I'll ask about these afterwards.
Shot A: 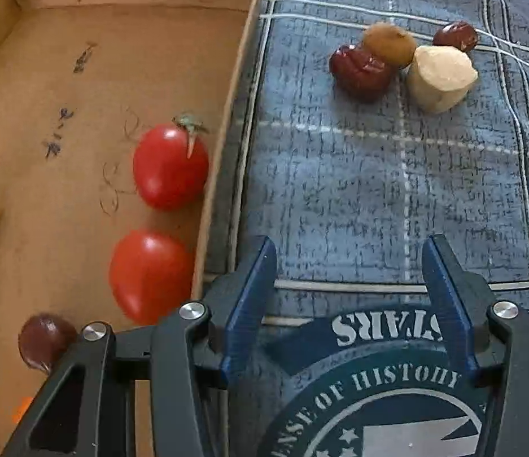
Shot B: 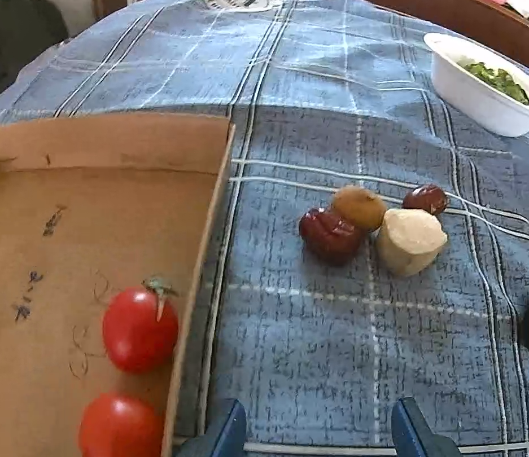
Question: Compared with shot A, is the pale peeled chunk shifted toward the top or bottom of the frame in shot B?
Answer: Bottom.

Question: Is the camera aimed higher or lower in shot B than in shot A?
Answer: Higher.

